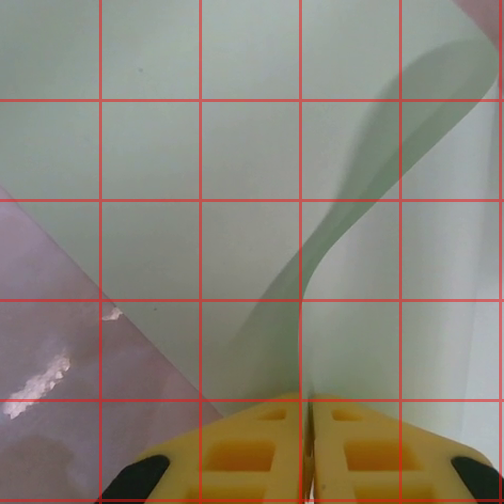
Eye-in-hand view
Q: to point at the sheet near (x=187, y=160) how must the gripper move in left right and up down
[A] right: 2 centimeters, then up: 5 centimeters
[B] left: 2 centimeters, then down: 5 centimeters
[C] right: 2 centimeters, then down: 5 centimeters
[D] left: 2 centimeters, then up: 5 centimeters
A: [D] left: 2 centimeters, then up: 5 centimeters
